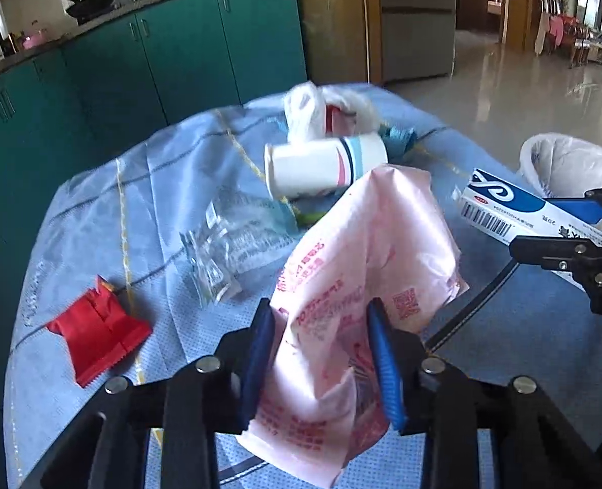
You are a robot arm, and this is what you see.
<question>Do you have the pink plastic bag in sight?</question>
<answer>Yes.</answer>
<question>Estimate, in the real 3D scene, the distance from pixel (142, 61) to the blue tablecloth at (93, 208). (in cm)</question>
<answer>137.3cm.</answer>
